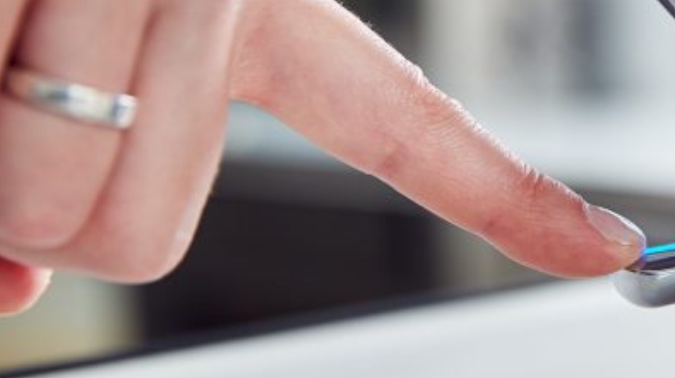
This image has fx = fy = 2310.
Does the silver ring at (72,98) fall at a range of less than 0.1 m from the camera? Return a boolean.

False

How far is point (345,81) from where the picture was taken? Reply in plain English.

I'd estimate 0.365 m.

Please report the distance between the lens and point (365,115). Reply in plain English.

About 0.368 m from the camera.

